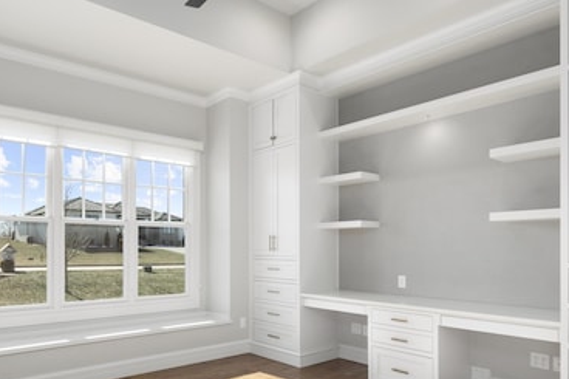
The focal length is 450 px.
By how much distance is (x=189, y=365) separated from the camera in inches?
164

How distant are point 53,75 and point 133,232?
1.64 meters

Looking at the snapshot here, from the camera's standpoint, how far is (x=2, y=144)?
3665mm

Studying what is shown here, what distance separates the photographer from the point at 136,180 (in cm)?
458

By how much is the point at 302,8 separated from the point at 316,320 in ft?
9.96

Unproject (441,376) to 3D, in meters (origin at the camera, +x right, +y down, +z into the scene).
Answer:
(1.16, 1.42, 3.46)

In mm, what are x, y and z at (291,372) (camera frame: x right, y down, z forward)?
(58, 1723, 4131)

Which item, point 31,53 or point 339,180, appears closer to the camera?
point 31,53

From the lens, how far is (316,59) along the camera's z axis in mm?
4440

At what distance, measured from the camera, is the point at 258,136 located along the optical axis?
16.4 ft

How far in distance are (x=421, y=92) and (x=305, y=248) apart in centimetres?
177

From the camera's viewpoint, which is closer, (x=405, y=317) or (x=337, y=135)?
(x=405, y=317)

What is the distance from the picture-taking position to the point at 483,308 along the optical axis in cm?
353

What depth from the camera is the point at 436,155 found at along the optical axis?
4293mm

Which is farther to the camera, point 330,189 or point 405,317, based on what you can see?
point 330,189

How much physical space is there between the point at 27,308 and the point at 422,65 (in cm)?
409

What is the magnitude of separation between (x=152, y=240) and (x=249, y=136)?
5.13ft

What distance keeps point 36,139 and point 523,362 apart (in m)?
4.35

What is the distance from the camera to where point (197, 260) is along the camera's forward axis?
489 cm

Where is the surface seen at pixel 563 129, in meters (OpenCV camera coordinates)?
(1.60, -0.33, 2.98)

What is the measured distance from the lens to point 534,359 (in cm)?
352
